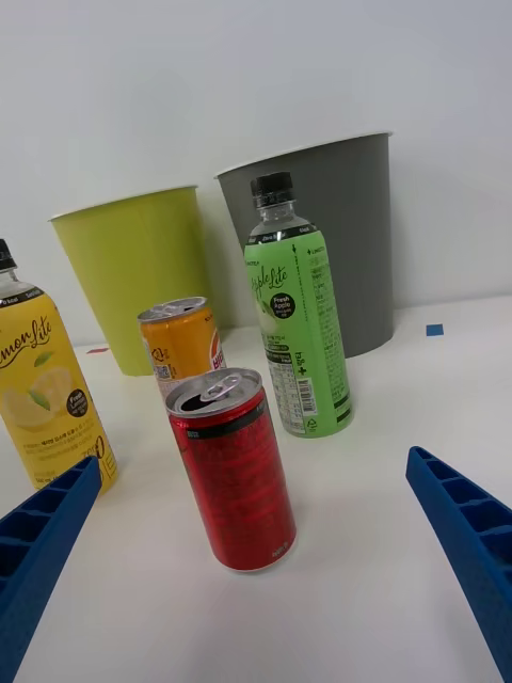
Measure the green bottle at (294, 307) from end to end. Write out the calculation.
Real span ≈ 20.7 cm
Edges: (271, 173), (318, 437)
Span in pixels = sqrt((318 - 271)^2 + (437 - 173)^2) = 268 px
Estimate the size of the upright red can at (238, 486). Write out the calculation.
Real span ≈ 11.3 cm
Edges: (208, 373), (261, 569)
Span in pixels = sqrt((261 - 208)^2 + (569 - 373)^2) = 203 px
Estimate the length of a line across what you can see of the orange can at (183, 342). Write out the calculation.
Real span ≈ 5.1 cm
Edges: (148, 355), (217, 331)
Span in pixels = sqrt((217 - 148)^2 + (355 - 331)^2) = 73 px
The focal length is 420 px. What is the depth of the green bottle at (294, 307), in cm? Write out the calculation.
Depth = focal length * real span / span in pixels = 420 * 20.7 / 268 = 32.4 cm
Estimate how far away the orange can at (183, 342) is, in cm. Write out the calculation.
Depth = focal length * real span / span in pixels = 420 * 5.1 / 73 = 29.3 cm
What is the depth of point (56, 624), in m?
0.23
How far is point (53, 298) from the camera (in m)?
0.79
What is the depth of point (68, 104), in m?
0.63
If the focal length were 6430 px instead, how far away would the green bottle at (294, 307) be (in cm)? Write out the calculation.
Depth = focal length * real span / span in pixels = 6430 * 20.7 / 268 = 496.6 cm
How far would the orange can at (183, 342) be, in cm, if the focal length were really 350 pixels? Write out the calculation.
Depth = focal length * real span / span in pixels = 350 * 5.1 / 73 = 24.5 cm
